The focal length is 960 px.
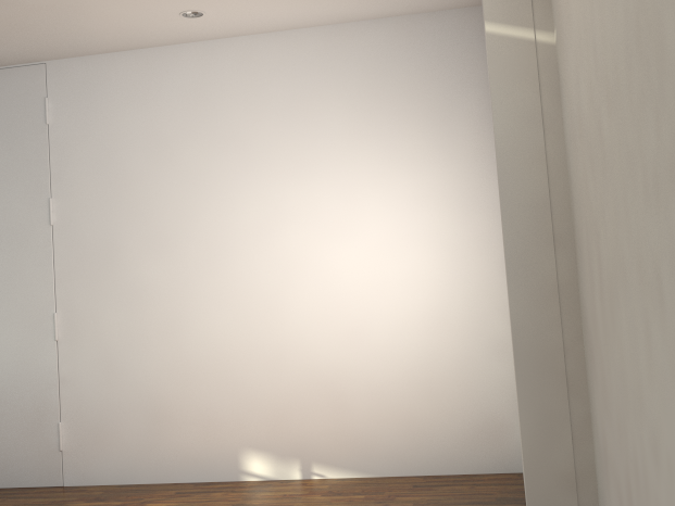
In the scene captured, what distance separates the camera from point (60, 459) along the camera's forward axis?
486 centimetres

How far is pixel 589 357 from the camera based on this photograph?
271 cm

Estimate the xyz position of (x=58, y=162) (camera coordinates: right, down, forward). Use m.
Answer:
(-1.45, -0.47, 4.94)

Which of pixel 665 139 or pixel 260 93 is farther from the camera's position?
pixel 260 93

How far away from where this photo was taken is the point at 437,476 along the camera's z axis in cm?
453

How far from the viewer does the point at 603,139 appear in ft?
6.22

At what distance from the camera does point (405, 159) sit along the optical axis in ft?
15.2

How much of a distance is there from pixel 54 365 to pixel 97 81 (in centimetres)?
148

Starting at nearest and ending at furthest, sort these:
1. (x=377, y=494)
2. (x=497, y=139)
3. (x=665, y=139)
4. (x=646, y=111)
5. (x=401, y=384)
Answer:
1. (x=665, y=139)
2. (x=646, y=111)
3. (x=497, y=139)
4. (x=377, y=494)
5. (x=401, y=384)

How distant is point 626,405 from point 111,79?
144 inches

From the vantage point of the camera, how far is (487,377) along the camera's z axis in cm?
453

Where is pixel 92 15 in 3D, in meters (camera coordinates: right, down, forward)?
(-1.11, -1.08, 4.30)

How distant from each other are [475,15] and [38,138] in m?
2.32

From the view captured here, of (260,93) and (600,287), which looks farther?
(260,93)

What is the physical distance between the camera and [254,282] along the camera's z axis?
473cm

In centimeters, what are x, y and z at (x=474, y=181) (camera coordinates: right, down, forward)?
(65, -34, 458)

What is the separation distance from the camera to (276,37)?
4772mm

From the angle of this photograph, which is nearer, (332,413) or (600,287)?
(600,287)

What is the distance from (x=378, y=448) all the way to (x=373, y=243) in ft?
3.19

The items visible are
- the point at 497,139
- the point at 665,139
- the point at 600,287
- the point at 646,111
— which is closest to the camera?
the point at 665,139

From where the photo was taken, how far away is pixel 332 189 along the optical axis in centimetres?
469

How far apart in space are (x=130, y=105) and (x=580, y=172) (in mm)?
3001

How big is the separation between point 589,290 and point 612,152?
2.65 feet
